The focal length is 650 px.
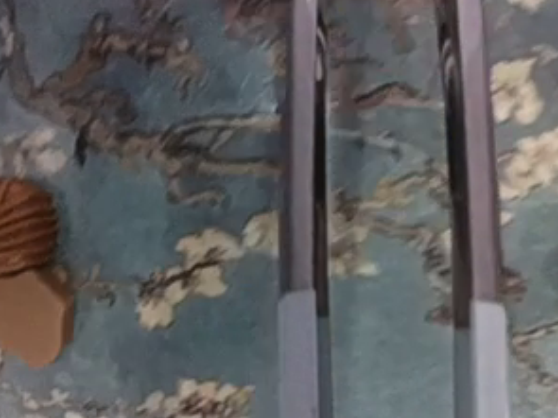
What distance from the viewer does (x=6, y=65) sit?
0.18m

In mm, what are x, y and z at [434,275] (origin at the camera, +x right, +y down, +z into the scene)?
(45, 19, 183)

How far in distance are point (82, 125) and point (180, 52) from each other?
0.04 meters

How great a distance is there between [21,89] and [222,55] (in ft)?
0.20

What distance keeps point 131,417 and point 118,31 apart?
0.11 m

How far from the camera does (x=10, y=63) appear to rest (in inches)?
7.12

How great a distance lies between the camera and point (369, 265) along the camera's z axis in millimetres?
183

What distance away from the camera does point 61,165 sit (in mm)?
181

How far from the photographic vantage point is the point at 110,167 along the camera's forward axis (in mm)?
181

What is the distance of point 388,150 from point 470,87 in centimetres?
11.3

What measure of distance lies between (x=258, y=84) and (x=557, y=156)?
0.300 ft

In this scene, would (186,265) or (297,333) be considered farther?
(186,265)

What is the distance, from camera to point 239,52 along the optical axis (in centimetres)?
18.1

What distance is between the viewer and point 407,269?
0.18 m

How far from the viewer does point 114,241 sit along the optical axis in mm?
182

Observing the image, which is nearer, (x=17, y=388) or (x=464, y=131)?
(x=464, y=131)

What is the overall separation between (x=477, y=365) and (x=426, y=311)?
0.12 m

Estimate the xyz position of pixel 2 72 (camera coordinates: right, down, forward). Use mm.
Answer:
(-84, -41, 181)

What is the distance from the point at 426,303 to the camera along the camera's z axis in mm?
183

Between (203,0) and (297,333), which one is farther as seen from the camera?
(203,0)

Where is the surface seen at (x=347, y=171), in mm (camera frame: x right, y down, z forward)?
(19, -11, 182)
